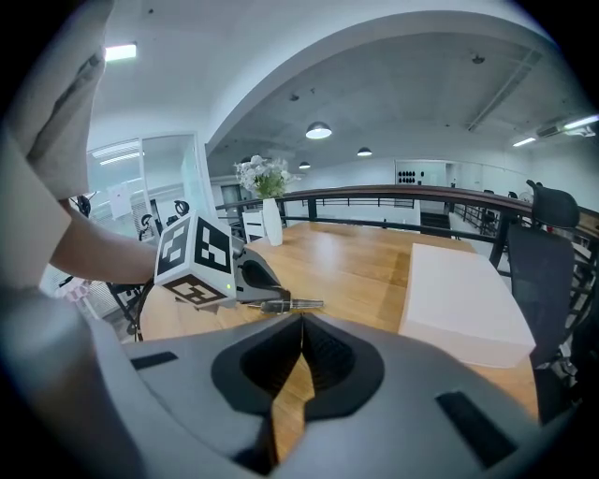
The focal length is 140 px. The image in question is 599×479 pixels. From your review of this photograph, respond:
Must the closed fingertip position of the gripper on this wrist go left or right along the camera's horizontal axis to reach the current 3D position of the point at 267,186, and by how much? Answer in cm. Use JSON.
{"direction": "left", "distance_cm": 12.9}

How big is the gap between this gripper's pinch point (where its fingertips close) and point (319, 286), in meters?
0.258

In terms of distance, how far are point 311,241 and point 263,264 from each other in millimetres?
407

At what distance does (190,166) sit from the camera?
2047 millimetres

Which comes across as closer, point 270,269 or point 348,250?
point 270,269

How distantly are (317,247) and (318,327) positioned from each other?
0.497 m

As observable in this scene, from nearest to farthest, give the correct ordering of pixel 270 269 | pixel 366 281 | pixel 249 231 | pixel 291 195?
pixel 270 269
pixel 366 281
pixel 291 195
pixel 249 231

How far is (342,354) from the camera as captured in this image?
0.063 m

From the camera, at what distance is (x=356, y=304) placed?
0.924 ft

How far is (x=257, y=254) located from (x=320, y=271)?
217mm

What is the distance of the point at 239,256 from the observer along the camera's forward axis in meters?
0.183

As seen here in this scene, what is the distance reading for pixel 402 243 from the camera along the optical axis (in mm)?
518

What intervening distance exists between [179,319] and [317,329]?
380mm

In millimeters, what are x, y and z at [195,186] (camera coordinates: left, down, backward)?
(2011, -1075, -2181)

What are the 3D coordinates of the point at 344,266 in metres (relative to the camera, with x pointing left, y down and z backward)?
(-0.132, 0.070, -0.427)

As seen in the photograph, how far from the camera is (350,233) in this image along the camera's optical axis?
0.691 meters

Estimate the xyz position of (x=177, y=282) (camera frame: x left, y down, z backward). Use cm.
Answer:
(12.2, 3.7, -10.9)

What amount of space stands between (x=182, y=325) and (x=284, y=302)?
0.259m

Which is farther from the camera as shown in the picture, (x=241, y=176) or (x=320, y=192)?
(x=320, y=192)

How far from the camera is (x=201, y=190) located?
80.17 inches

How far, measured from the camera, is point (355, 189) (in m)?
0.827

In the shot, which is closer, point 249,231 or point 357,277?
point 357,277

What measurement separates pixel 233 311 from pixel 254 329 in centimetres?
27.3

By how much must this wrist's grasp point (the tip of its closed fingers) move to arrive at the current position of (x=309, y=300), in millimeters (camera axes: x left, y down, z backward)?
(-22, 68, -181)

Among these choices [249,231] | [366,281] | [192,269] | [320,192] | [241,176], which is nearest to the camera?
[192,269]

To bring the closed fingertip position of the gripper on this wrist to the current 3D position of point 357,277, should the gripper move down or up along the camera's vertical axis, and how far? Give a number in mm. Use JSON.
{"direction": "down", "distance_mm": 39}

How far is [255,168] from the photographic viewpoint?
0.465 metres
